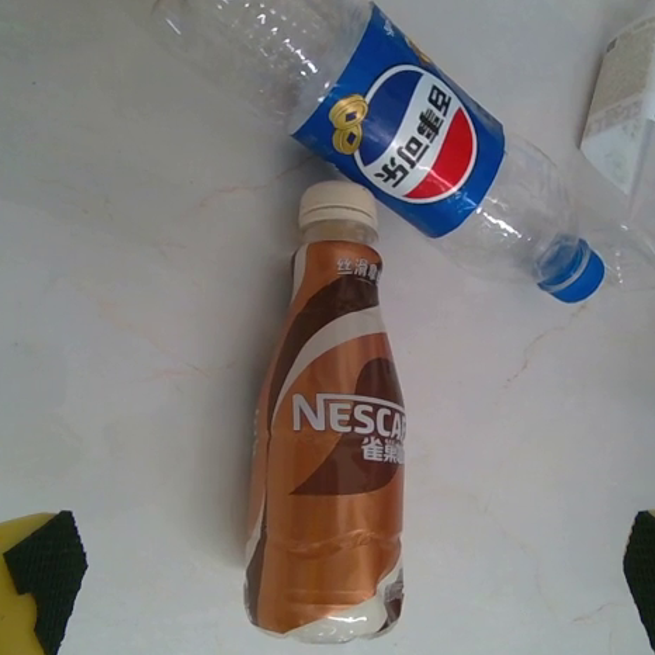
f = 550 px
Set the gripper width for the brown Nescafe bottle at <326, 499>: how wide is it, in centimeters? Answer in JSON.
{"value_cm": 5.2}

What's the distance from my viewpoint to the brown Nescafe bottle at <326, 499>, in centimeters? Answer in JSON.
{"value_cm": 17.3}

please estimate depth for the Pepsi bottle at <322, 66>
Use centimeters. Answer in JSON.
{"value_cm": 19.2}

